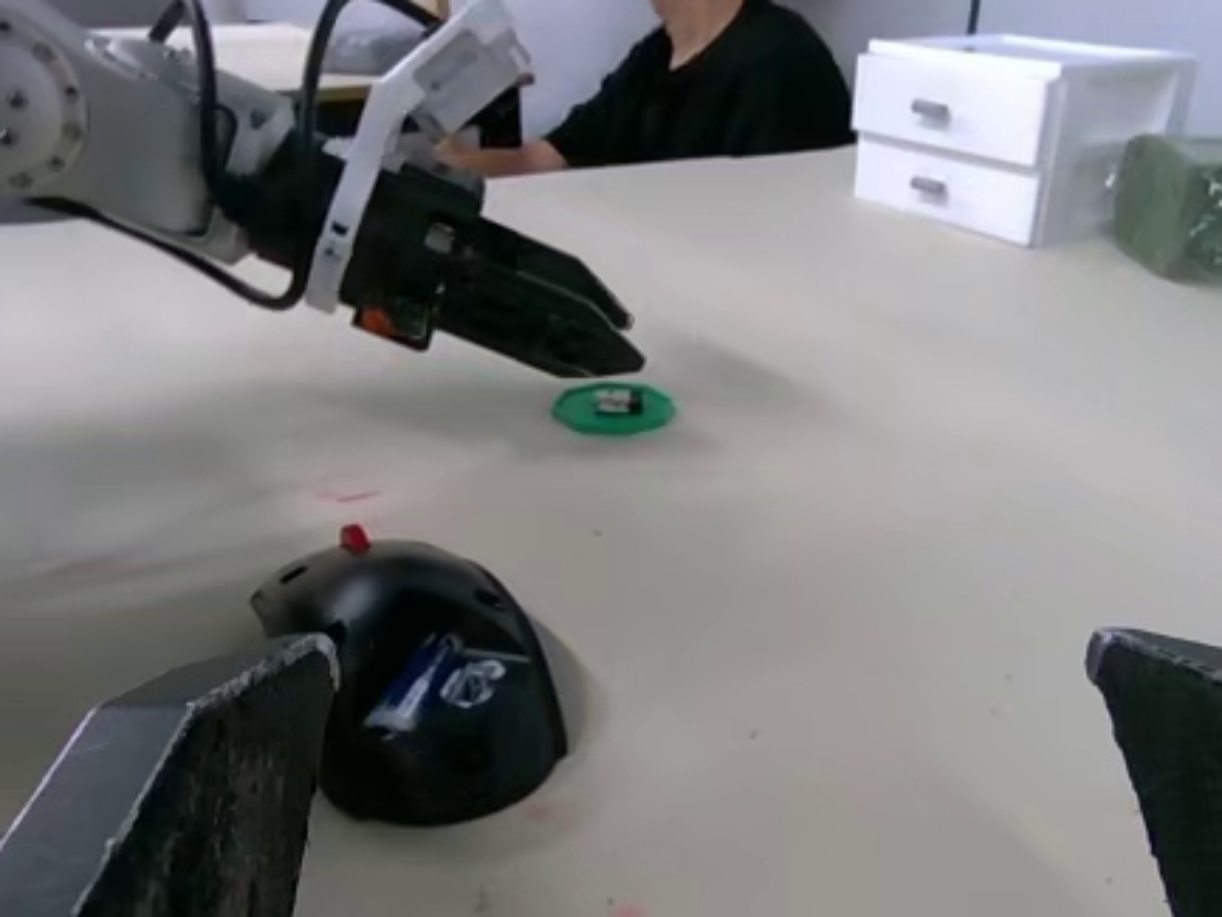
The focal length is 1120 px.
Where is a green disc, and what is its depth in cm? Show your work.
Position in the image: (611, 407)
Opposite edges: (554, 409), (673, 409)
Size in the image = 673 − 554 = 119 px
Actual size ≈ 4.6 cm
Distance from the camera = focal length × actual size / size in the image = 1120 × 4.6 / 119 = 43.3 cm
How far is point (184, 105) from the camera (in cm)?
36.2
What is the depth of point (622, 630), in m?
0.310
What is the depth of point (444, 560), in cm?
28.2
